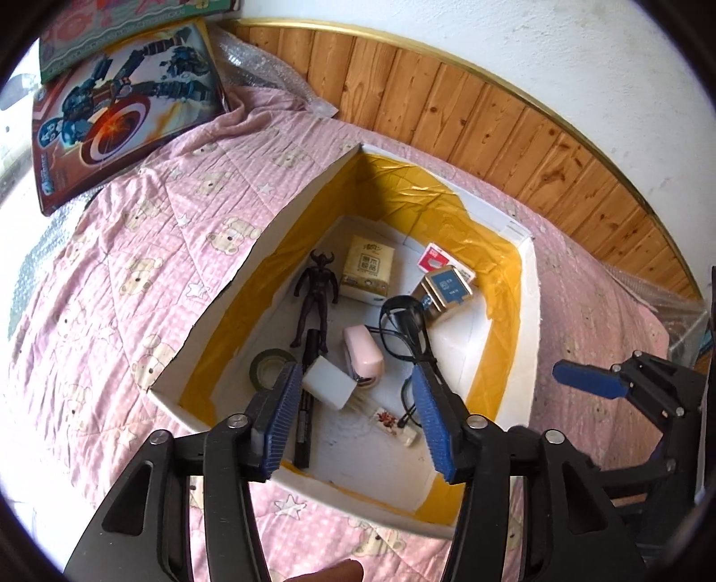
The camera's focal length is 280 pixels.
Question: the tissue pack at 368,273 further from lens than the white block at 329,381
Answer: yes

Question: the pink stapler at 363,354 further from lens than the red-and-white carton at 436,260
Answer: no

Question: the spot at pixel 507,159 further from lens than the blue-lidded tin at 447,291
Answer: yes

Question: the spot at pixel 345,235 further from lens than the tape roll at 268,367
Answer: yes

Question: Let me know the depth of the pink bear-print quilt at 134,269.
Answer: Its depth is about 10.5 inches.

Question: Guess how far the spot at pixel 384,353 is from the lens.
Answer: About 11.3 inches.

